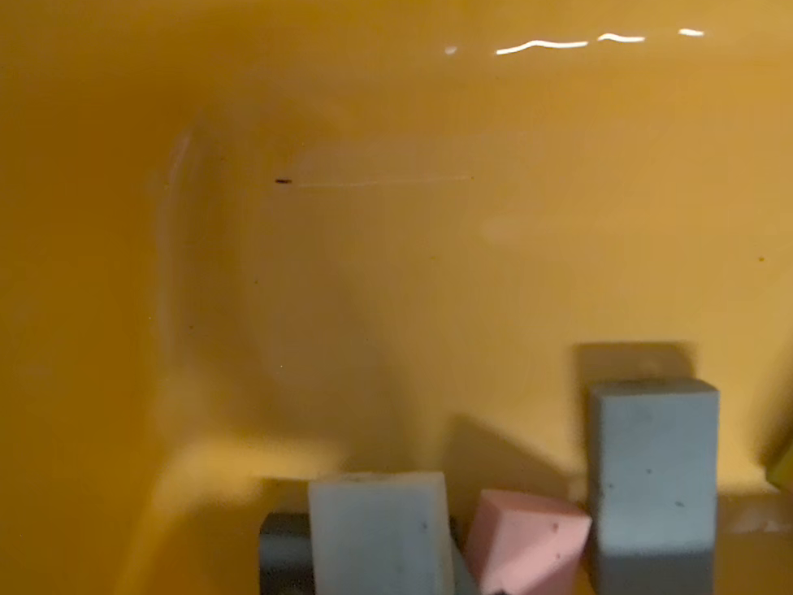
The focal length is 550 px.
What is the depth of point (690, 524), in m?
0.113
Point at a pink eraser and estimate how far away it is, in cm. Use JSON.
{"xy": [526, 536], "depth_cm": 11.3}
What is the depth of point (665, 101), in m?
0.115
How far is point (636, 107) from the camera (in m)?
0.115
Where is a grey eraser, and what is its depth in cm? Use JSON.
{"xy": [652, 422], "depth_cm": 11.2}
